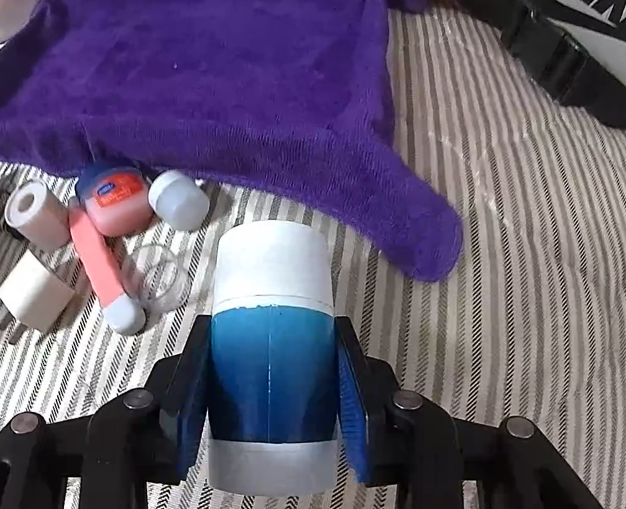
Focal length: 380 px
From the viewpoint of this photo, the blue-and-white cylindrical container @ (273, 355) is 0.092 m away.
The spot at (86, 55) sits 0.248 m from the camera.
The depth of the spot at (76, 378) is 0.143 m.
Between the spot at (75, 103) and the spot at (49, 316), the one that comes first in depth is the spot at (49, 316).
The spot at (522, 209) has a depth from the camera of 0.174 m.
The range from the camera to the spot at (302, 46) is 0.227 m.
distance from the blue-and-white cylindrical container @ (273, 355) to the spot at (49, 316) is roughly 0.126 m
Relative to the camera, the spot at (565, 101) sits at a depth of 0.208 m.
